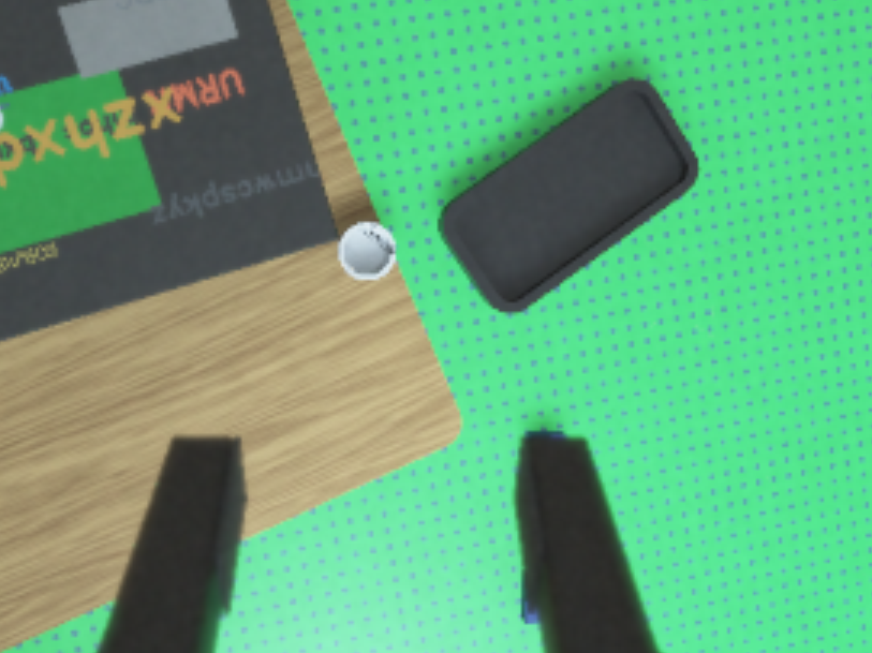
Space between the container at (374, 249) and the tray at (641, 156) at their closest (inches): 1.1
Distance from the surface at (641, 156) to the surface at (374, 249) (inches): 6.3
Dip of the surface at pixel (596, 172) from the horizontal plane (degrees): 0
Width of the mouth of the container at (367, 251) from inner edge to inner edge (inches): 1.0
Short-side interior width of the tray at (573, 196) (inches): 2.3
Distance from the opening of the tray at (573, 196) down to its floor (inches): 0.3
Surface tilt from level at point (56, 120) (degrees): 0
